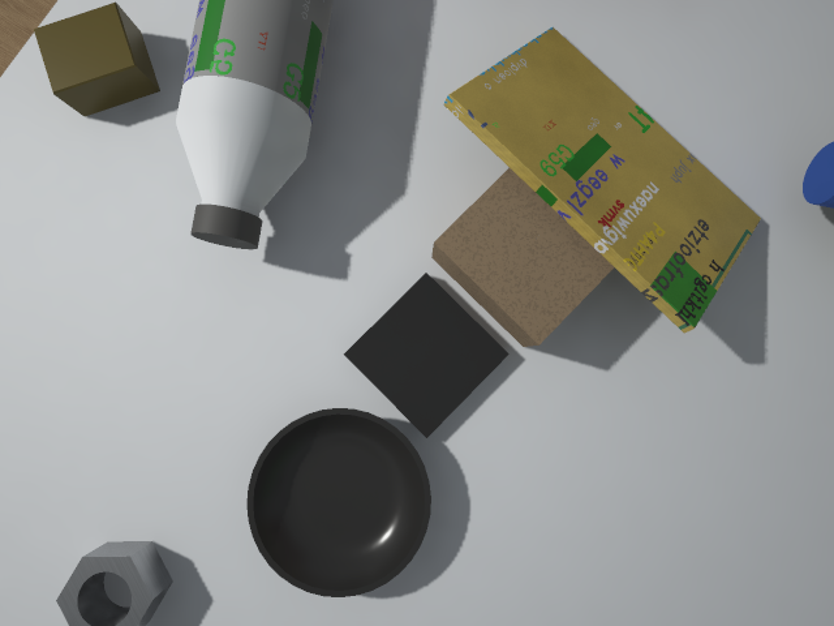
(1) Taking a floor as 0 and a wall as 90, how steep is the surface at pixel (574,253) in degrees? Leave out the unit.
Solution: 0
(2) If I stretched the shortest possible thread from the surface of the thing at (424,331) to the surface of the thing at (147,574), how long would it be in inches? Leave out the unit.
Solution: 5.3
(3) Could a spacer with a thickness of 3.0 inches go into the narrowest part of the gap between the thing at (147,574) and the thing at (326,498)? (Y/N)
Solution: N
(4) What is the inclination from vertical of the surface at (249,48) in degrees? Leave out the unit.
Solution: 76
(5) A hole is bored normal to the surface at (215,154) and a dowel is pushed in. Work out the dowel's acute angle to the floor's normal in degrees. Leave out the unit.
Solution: 29
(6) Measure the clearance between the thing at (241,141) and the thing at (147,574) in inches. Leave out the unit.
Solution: 5.9
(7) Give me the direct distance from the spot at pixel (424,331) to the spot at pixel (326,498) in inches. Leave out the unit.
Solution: 3.8
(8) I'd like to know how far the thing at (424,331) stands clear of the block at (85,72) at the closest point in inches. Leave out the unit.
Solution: 6.7
